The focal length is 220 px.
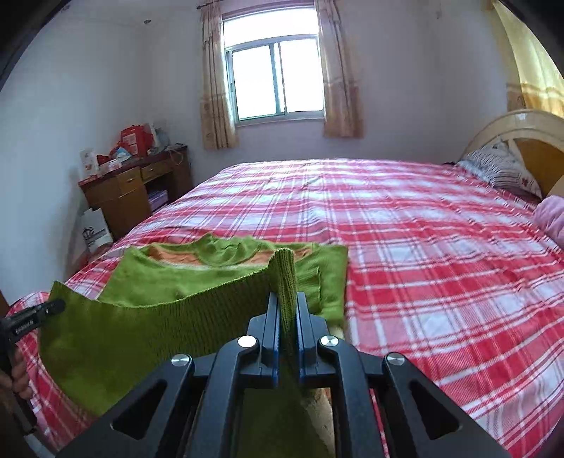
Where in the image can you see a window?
(278, 81)

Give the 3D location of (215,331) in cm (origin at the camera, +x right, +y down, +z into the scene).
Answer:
(-4.5, 5.9, 12.9)

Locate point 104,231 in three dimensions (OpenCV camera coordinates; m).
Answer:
(-1.495, -0.088, 1.343)

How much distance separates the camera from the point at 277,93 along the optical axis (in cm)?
177.1

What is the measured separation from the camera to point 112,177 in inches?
45.57

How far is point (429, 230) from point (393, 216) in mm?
101

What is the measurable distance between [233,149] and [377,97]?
1.52 meters

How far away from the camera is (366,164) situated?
1.06m

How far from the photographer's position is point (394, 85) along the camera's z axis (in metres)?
1.45

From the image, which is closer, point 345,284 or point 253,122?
point 345,284

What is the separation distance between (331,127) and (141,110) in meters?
2.14

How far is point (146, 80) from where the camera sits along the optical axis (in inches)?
65.21

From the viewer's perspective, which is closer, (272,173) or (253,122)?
(272,173)

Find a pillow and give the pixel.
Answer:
(500,169)

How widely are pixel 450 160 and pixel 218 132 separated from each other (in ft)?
7.92

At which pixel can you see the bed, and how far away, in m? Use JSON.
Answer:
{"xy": [440, 246], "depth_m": 0.337}

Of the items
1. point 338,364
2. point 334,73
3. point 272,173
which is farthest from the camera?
point 334,73

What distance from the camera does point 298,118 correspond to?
6.092 ft

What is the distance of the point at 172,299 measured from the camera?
0.879ft

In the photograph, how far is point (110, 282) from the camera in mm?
276
